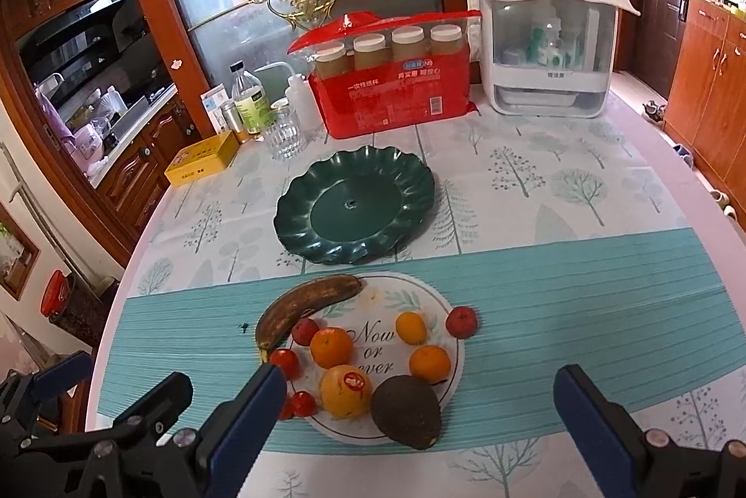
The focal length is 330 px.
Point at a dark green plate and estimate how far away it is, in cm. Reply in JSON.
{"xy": [359, 201], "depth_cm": 48.2}
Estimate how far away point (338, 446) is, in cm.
29.5
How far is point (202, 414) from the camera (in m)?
0.320
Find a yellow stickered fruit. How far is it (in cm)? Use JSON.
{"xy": [344, 386], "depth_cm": 28.0}
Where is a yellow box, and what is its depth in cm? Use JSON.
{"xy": [208, 157], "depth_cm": 59.4}
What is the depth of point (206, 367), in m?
0.356
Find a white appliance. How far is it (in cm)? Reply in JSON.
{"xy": [547, 34], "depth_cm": 45.8}
